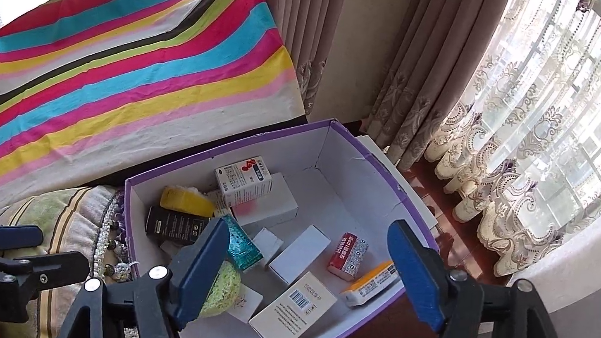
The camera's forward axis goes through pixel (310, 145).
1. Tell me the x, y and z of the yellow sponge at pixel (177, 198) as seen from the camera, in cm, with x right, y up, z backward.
[-15.6, -5.7, -27.4]
